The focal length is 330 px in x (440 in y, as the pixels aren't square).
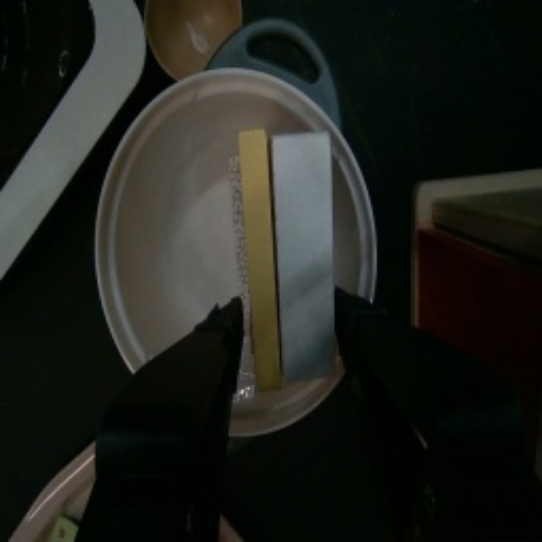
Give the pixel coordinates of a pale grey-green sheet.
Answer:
(301, 257)

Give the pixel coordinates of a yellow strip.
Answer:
(255, 244)

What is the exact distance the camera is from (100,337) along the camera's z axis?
204mm

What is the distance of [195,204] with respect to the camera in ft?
0.62

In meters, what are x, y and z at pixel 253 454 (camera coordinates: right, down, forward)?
(-0.013, 0.090, 0.216)

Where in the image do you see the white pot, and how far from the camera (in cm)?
(170,172), 16.7 cm

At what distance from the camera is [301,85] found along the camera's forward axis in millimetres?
136

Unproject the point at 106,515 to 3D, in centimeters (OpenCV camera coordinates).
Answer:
(-3.3, 3.7, 6.7)

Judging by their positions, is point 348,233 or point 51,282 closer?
point 348,233

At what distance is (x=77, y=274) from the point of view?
0.650 ft

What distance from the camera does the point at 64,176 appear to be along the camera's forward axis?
0.512 ft

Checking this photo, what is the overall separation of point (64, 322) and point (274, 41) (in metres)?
0.17

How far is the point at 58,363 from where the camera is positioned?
0.21 m

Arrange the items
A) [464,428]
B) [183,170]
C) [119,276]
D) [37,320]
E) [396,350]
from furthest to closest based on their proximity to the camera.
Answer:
[37,320], [183,170], [119,276], [396,350], [464,428]

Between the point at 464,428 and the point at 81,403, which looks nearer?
the point at 464,428

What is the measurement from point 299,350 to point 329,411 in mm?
105

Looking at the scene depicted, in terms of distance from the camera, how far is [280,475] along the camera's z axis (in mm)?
219

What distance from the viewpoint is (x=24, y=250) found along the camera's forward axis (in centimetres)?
16.5

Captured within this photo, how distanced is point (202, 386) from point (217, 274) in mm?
116

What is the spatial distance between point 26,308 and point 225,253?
0.13m
